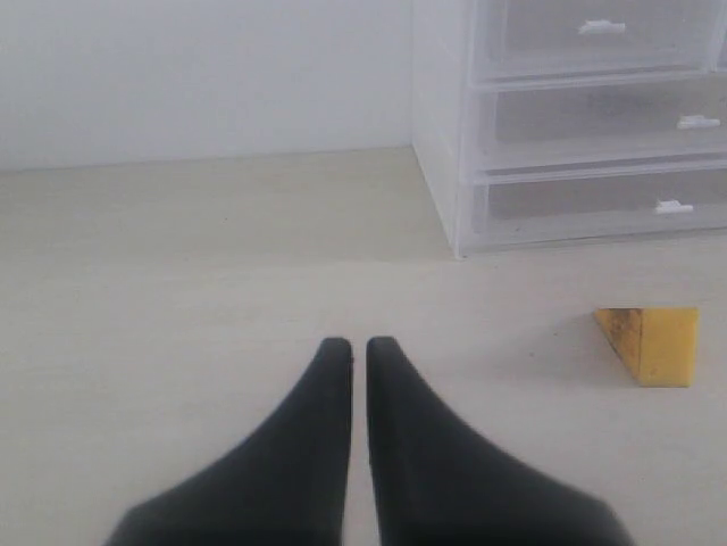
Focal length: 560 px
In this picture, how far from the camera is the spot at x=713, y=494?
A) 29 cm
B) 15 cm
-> A
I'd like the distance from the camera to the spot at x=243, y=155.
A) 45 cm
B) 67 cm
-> B
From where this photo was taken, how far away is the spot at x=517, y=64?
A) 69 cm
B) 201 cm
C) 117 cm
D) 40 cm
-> D
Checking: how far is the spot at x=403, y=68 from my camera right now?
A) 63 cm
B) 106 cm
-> A
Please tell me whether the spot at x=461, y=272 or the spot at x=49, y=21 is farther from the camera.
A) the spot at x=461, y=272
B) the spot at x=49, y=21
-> B
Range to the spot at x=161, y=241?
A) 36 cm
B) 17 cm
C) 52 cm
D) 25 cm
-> C
